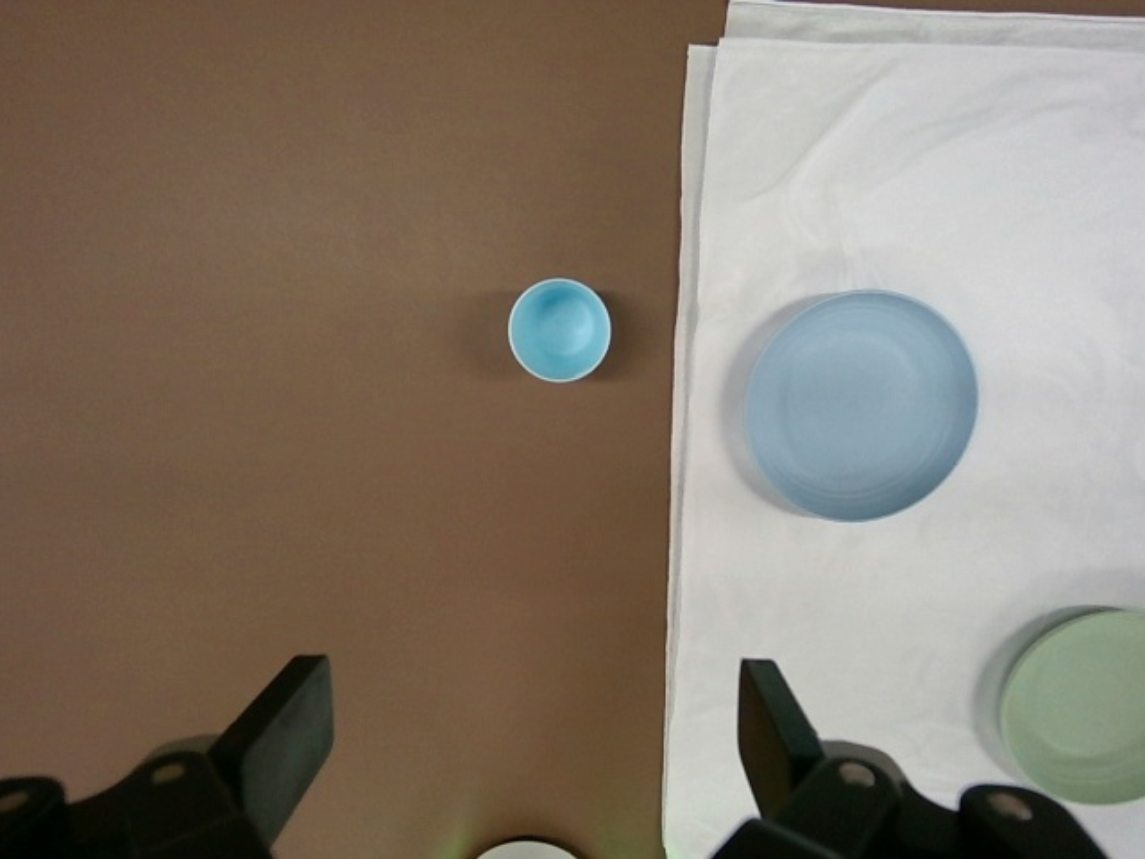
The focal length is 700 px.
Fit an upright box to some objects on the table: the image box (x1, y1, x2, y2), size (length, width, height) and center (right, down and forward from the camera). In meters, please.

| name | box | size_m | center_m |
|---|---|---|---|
| light blue cup | [508, 277, 612, 383] | [0.085, 0.082, 0.020] | [-0.011, -0.083, 0.588] |

